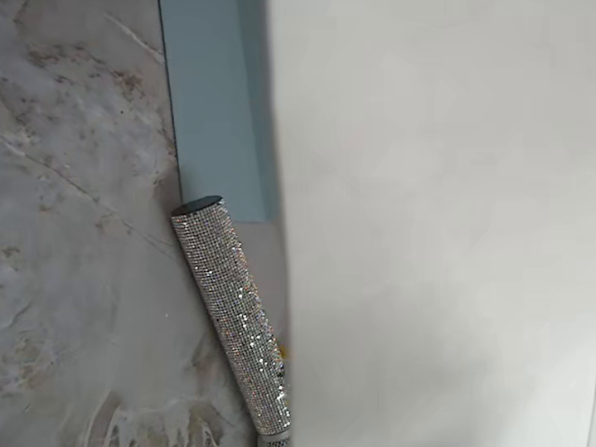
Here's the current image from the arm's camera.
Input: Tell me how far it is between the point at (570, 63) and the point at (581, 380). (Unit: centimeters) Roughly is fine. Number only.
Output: 7
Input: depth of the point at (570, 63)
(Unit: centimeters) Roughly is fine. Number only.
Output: 9
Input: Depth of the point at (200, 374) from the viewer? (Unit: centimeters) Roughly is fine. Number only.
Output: 45
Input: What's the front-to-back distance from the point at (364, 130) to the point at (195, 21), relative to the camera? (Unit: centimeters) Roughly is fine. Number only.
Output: 43
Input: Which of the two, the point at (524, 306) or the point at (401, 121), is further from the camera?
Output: point at (524, 306)
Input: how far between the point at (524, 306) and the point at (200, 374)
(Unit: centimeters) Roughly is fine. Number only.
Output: 38
